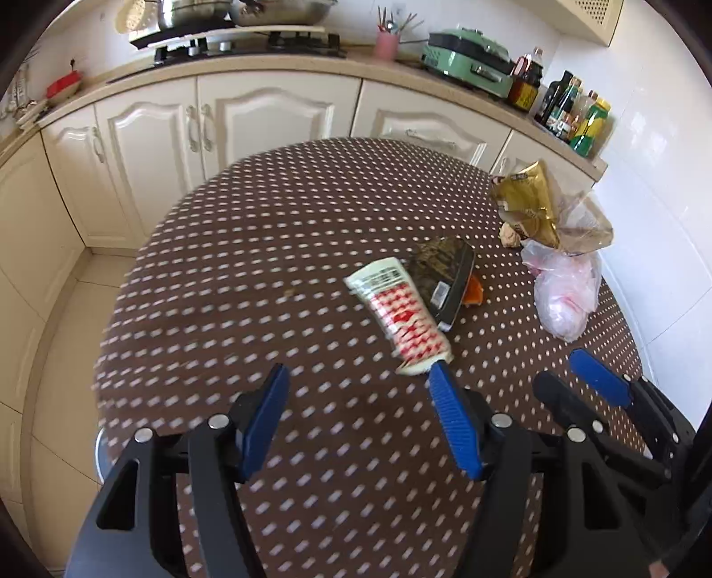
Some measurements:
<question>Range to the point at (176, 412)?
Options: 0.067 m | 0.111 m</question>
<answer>0.111 m</answer>
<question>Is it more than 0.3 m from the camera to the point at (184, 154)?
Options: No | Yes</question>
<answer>Yes</answer>
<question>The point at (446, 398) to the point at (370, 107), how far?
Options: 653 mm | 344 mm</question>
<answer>653 mm</answer>
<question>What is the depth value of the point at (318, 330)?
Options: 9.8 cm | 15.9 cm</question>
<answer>15.9 cm</answer>
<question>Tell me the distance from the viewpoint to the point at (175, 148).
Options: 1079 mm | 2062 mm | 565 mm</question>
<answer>565 mm</answer>
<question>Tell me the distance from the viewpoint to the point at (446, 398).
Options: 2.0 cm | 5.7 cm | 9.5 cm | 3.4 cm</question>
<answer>9.5 cm</answer>
